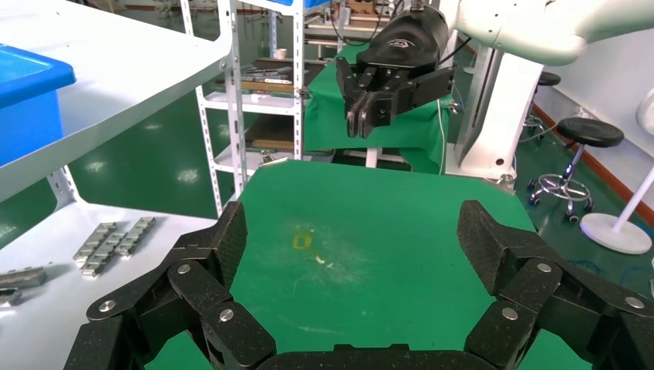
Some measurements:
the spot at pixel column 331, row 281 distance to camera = 0.52m
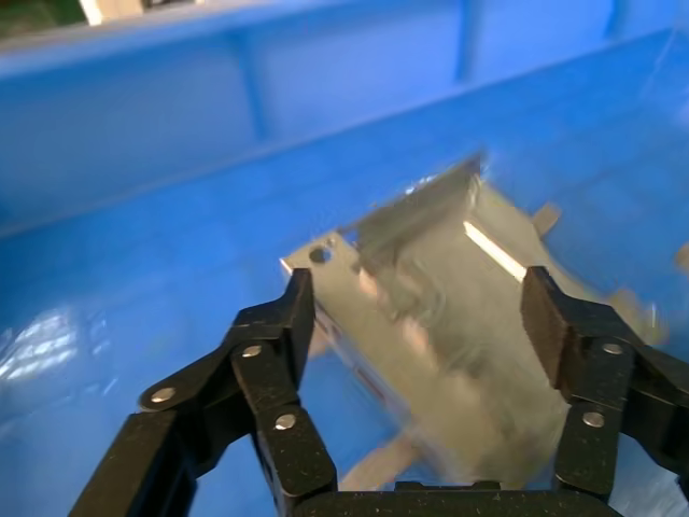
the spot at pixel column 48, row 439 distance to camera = 0.19m
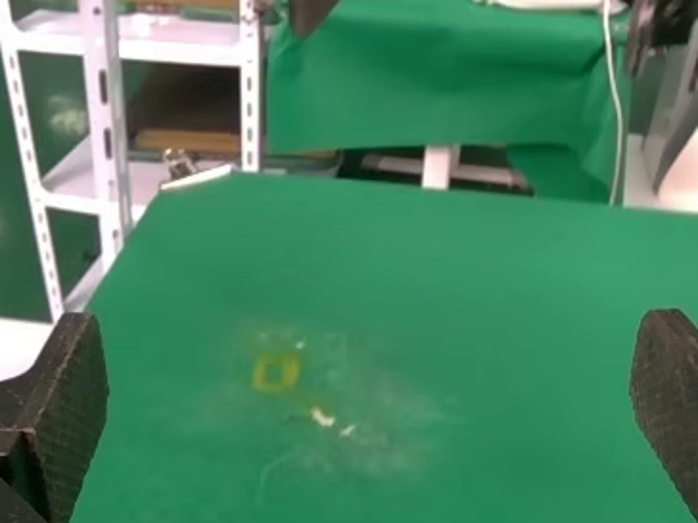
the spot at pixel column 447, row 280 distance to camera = 0.69m
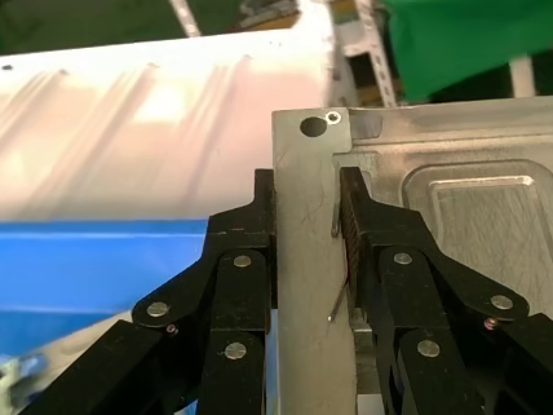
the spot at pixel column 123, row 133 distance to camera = 0.52m
